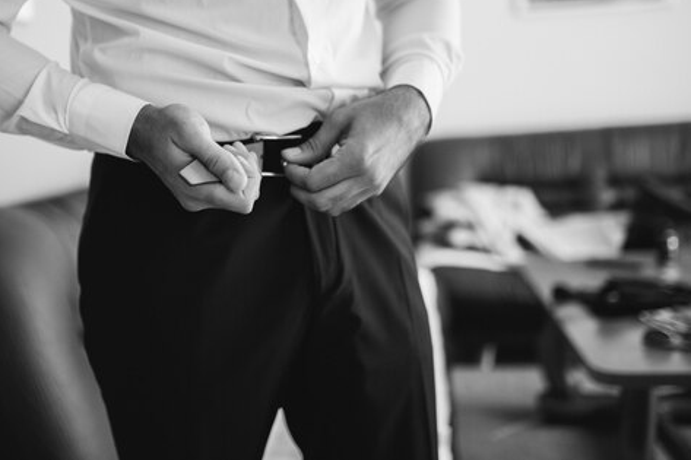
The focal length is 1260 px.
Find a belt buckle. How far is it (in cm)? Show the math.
Location: (272, 151)
Edges: (259, 161), (300, 135)
Apparent size = √((300 - 259)² + (161 - 135)²) = 49 px
Physical size ≈ 4.3 cm
Depth = focal length × physical size / apparent size = 1260 × 4.3 / 49 = 110.6 cm
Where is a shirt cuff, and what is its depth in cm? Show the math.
Location: (102, 116)
Edges: (72, 92), (127, 136)
Apparent size = √((127 - 72)² + (136 - 92)²) = 70 px
Physical size ≈ 6.1 cm
Depth = focal length × physical size / apparent size = 1260 × 6.1 / 70 = 109.8 cm
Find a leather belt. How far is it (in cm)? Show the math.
Location: (260, 149)
Edges: (184, 178), (319, 126)
Apparent size = √((319 - 184)² + (178 - 126)²) = 145 px
Physical size ≈ 12.7 cm
Depth = focal length × physical size / apparent size = 1260 × 12.7 / 145 = 110.4 cm
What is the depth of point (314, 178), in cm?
106.0
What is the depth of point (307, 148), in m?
1.10
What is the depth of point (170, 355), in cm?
109.7
